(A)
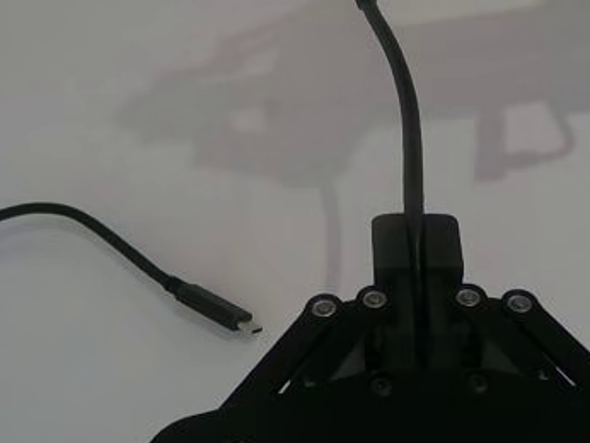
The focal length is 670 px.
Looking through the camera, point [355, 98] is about 286mm away.
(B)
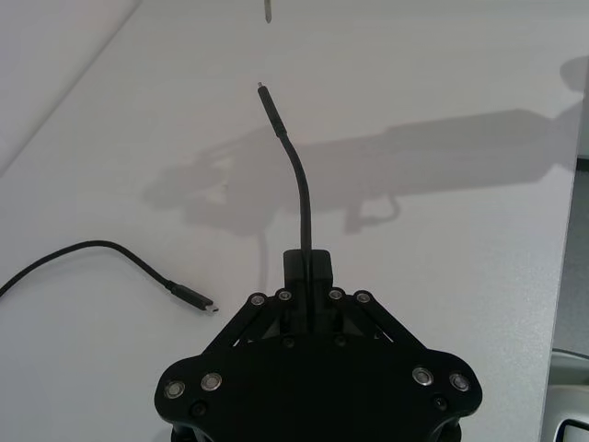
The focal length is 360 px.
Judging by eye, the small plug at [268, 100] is 340mm from the camera.
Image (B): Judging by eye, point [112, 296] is 263mm from the camera.
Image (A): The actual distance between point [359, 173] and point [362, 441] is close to 173mm.
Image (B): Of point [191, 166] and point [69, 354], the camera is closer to point [69, 354].
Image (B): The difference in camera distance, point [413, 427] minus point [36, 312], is -187mm.
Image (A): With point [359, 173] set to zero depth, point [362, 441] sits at -164mm.
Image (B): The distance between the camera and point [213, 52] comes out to 419mm.
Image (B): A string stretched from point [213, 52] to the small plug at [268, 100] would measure 134mm.
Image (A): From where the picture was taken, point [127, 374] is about 262mm away.
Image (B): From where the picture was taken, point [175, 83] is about 397mm away.
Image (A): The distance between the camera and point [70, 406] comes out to 265mm.
